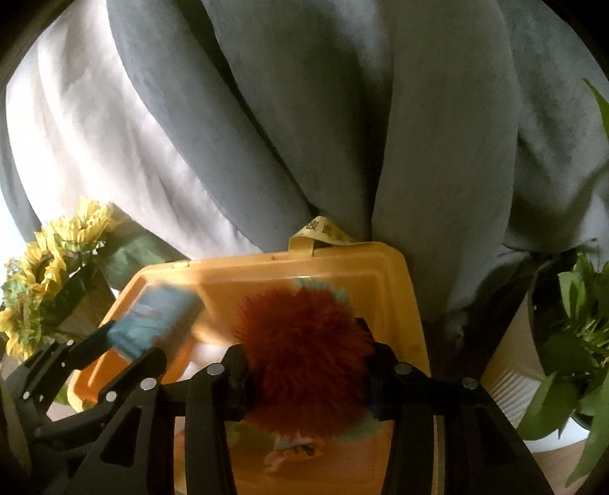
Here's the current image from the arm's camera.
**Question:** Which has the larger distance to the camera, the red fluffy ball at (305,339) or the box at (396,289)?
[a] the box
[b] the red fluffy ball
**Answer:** a

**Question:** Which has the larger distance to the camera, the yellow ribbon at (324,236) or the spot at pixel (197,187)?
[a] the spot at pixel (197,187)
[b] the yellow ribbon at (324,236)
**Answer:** a

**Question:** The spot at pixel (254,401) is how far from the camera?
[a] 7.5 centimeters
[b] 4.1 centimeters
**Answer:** a

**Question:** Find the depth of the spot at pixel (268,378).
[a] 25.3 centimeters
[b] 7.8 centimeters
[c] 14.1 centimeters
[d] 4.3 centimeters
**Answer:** b

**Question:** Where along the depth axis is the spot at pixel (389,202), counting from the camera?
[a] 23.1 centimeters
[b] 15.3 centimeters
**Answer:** b

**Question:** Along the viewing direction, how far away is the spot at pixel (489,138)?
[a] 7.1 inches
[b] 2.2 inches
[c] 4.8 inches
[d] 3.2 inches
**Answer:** d

